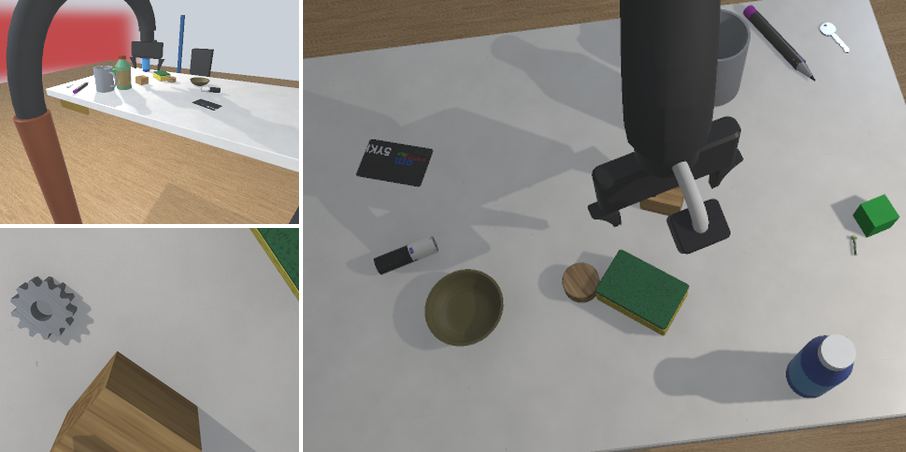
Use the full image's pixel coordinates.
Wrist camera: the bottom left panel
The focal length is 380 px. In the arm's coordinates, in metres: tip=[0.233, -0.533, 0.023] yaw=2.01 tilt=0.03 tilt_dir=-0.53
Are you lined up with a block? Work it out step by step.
Block: pixel (128, 425)
Where the gripper would land: (159, 350)
Error right in the picture ≈ -0.012 m
Error up in the picture ≈ -0.018 m
Picture right, in the arm's axes = (cos(yaw), sin(yaw)) = (cos(2.01), sin(2.01)) = (-0.425, 0.905)
Picture up, in the arm's axes = (-sin(yaw), cos(yaw)) = (-0.905, -0.425)
Move = error right × picture right + error up × picture up = -0.012 × (-0.425, 0.905) + (-0.018) × (-0.905, -0.425) = (0.021, -0.003) m
Goal = tip + move = (0.233, -0.533) + (0.021, -0.003) = (0.254, -0.536) m
Length of the move = √(0.021² + (-0.003)²) = 0.021 m
Lined up (within 0.02 m)? 0.021 ≥ 0.02, so no
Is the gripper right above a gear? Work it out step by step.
Gear: pixel (34, 315)
Where the gripper would land: (159, 350)
Error right in the picture ≈ -0.052 m
Error up in the picture ≈ 0.018 m
Picture right, in the arm's axes = (cos(yaw), sin(yaw)) = (cos(2.01), sin(2.01)) = (-0.425, 0.905)
Picture up, in the arm's axes = (-sin(yaw), cos(yaw)) = (-0.905, -0.425)
Move = error right × picture right + error up × picture up = -0.052 × (-0.425, 0.905) + 0.018 × (-0.905, -0.425) = (0.006, -0.055) m
Goal = tip + move = (0.233, -0.533) + (0.006, -0.055) = (0.239, -0.588) m
Length of the move = √(0.006² + (-0.055)²) = 0.055 m
Lined up (within 0.02 m)? 0.055 ≥ 0.02, so no
